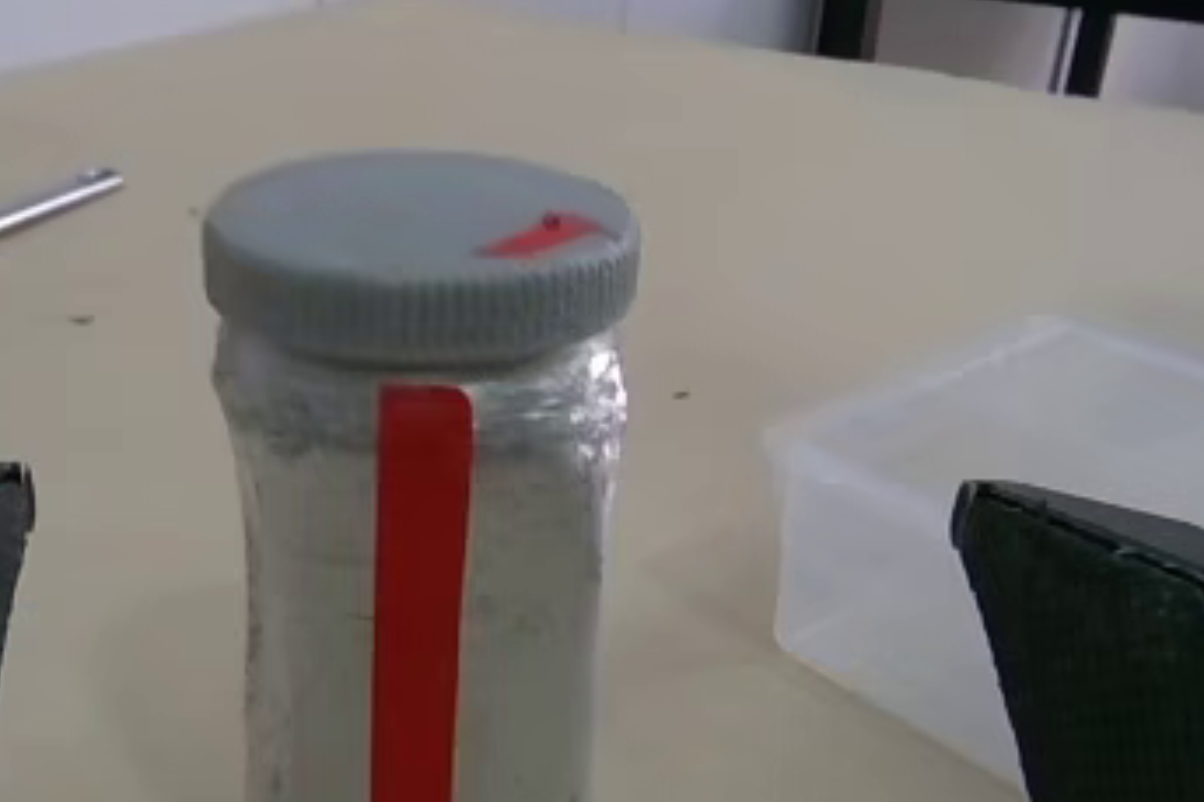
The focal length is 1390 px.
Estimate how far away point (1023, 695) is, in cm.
9.2
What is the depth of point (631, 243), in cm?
15.0
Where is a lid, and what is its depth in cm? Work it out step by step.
Location: (414, 260)
Endpoints: (204, 259), (638, 259)
Span in the image = 638 - 204 = 434 px
Actual span ~ 4.7 cm
Depth = focal length * actual span / span in the image = 1390 * 4.7 / 434 = 15.1 cm
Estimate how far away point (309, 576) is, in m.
0.155
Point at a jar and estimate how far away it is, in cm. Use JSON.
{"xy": [421, 393], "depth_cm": 14.5}
